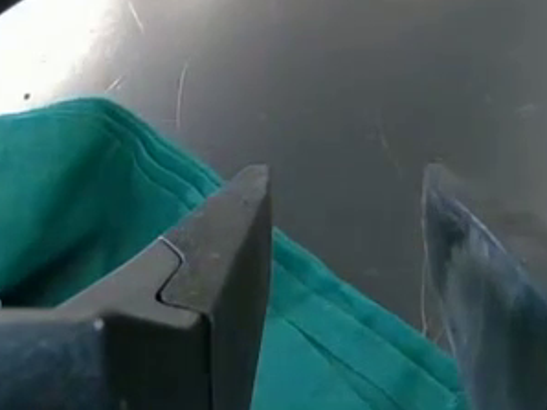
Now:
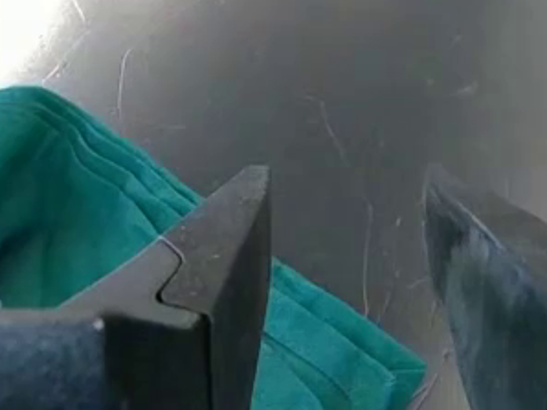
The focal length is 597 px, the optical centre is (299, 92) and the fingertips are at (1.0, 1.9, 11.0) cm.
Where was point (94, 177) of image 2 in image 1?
[155, 187]
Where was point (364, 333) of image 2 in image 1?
[424, 353]
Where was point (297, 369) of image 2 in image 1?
[357, 387]
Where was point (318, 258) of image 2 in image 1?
[373, 274]
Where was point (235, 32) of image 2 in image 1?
[290, 47]
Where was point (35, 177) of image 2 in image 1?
[100, 186]
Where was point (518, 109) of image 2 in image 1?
out of view
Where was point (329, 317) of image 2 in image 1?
[388, 334]
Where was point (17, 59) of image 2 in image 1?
[79, 71]
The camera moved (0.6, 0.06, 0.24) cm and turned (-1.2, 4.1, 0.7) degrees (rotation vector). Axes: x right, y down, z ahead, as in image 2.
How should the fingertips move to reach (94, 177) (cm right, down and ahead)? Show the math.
Same point in image 1: (155, 187)
Lens distortion: small
Corrected for the turn = (155, 187) rotated by (1.2, -4.1, -0.7) degrees = (111, 178)
Disparity in x = 111 - 94 = 17 px
Pixels from centre = 111 - 299 = -188 px
Depth = (focal length * move right - pixels from centre * move ahead) / disparity = (597 * 0.6 - (-188) * 0.24) / 17 = (358.2 - (-45.12)) / 17 = 403.32 / 17 = 23.7 cm
Right of the camera = (x - centre x) * depth / focal length = (94 - 299) * 23.7 / 597 = -8.1 cm
Down from the camera = (y - centre y) * depth / focal length = (177 - 92) * 23.7 / 597 = 3.4 cm
From the fingertips = (right, down, depth) - fingertips = (-8.1, 3.4, 23.7) - (1.0, 1.9, 11.0) = (-9.1, 1.5, 12.7) cm
If I closed now, would that point be between the fingertips? no
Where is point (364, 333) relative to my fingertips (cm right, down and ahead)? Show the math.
Same point in image 1: (424, 353)
Lens distortion: small, but the parallax is too slight for a reliable depth
Depth by eye ~ 19.4 cm
Right of the camera = (x - centre x) * depth / focal length = (364 - 299) * 19.4 / 597 = 2.1 cm
Down from the camera = (y - centre y) * depth / focal length = (333 - 92) * 19.4 / 597 = 7.8 cm
From the fingertips = (right, down, depth) - fingertips = (2.1, 7.8, 19.4) - (1.0, 1.9, 11.0) = (1.1, 5.9, 8.4) cm
If I closed now, would that point be between the fingertips? no
